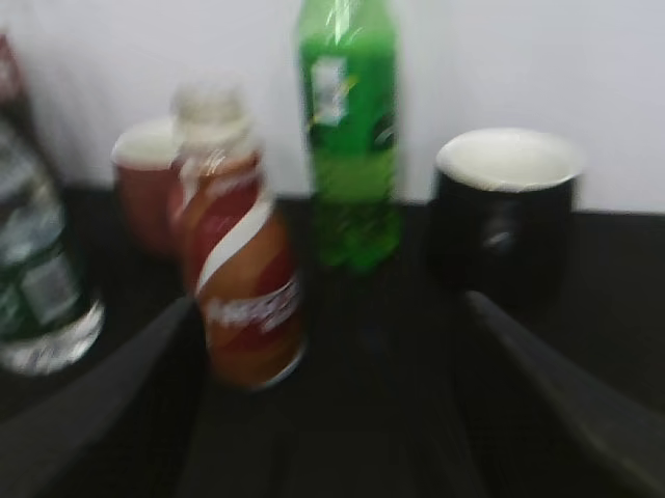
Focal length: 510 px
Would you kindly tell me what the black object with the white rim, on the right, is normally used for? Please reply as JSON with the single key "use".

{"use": "holding drinks"}

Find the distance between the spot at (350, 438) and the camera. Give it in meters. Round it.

0.29 m

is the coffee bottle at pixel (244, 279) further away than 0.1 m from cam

yep

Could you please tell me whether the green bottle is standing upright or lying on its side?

Standing upright

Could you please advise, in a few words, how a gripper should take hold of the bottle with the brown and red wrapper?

Grip its sides gently, keeping it upright

